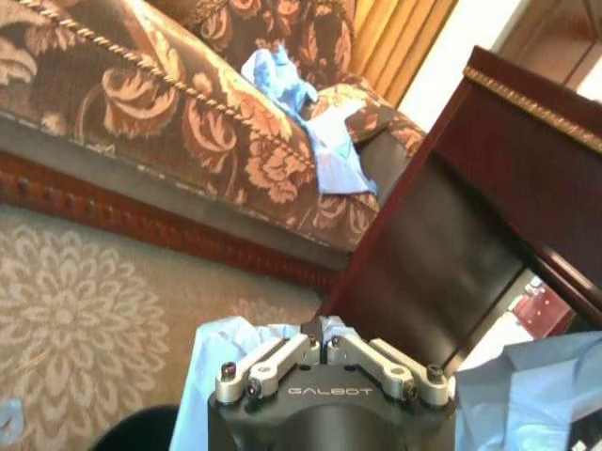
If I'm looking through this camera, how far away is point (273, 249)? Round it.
109 cm
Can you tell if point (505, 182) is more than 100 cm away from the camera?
no
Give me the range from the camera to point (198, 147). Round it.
71 cm
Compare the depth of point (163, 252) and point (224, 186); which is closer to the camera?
point (224, 186)
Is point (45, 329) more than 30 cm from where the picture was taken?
yes
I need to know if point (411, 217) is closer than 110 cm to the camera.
yes
